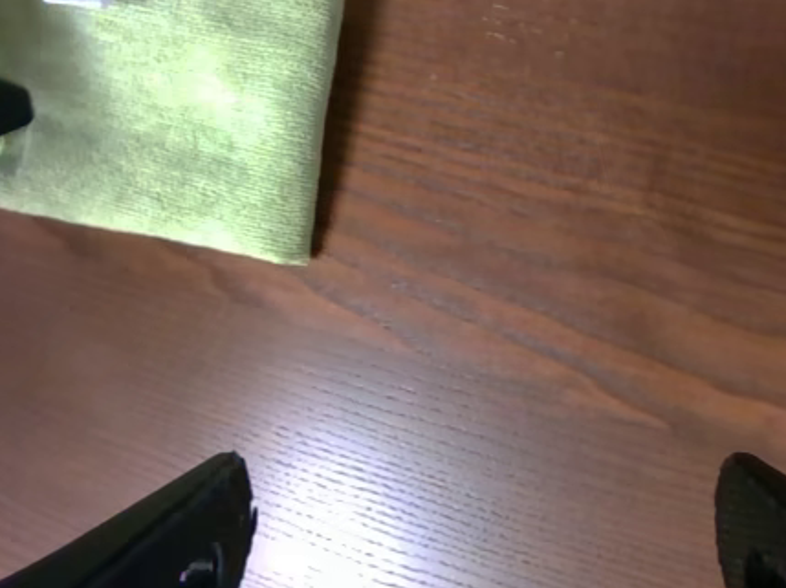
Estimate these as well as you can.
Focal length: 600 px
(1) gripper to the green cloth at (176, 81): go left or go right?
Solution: left
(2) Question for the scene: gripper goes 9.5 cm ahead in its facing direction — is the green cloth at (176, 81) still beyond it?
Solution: yes
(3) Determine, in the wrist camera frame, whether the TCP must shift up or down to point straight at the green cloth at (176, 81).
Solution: up
